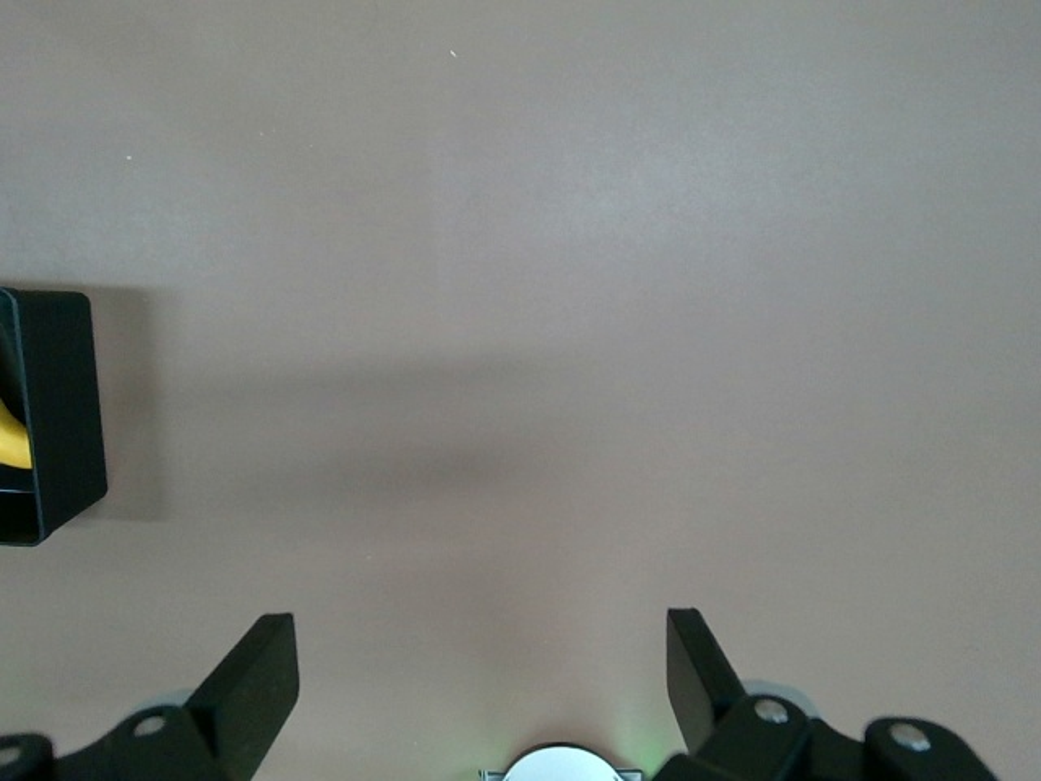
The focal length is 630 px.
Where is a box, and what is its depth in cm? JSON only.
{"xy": [57, 407], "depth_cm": 60.0}
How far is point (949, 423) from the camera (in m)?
0.625
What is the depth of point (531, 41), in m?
0.570
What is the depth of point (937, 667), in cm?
68.4
